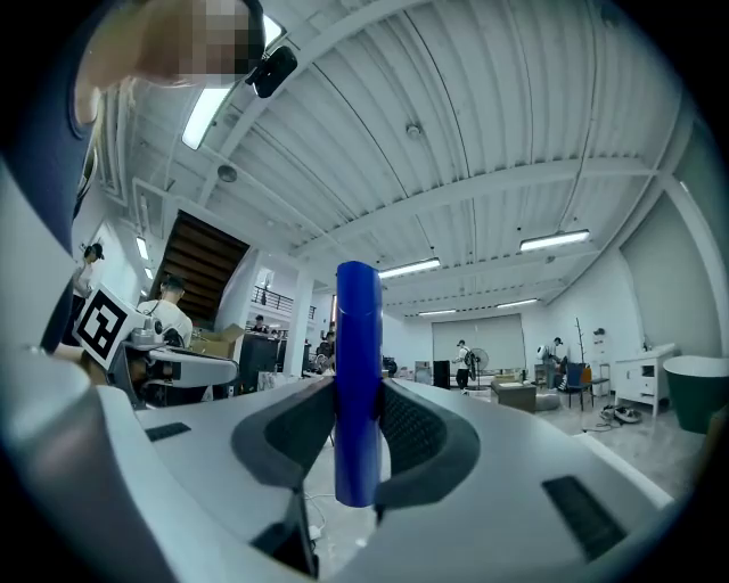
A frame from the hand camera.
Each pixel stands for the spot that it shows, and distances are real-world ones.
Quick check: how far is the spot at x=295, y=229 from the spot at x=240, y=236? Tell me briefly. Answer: They're about 2.8 feet apart.
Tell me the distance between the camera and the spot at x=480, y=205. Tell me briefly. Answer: The camera is 5.6 feet from the spot at x=480, y=205.
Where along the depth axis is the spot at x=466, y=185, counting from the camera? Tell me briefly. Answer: Close to 4.7 feet.
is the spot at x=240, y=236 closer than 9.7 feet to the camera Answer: yep
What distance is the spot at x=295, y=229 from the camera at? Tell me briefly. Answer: It's about 7.9 feet away.
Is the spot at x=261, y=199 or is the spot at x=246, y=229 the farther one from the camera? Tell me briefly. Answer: The spot at x=246, y=229.
